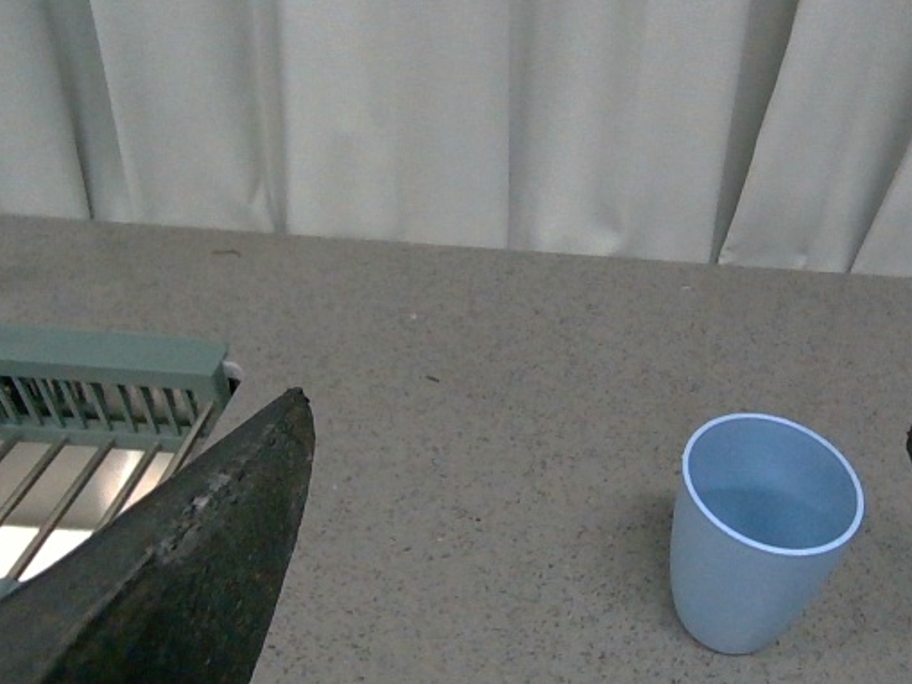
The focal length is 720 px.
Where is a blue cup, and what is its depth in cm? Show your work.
Location: (769, 498)
Edge pixels: (746, 652), (783, 419)
Apparent size = √((783 − 746)² + (652 − 419)²) = 236 px
Actual size ≈ 11.3 cm
Distance from the camera = focal length × actual size / apparent size = 720 × 11.3 / 236 = 34.5 cm
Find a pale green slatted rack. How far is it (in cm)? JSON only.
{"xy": [104, 391], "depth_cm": 48.1}
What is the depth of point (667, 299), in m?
0.607
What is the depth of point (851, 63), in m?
0.550
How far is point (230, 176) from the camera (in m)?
0.646
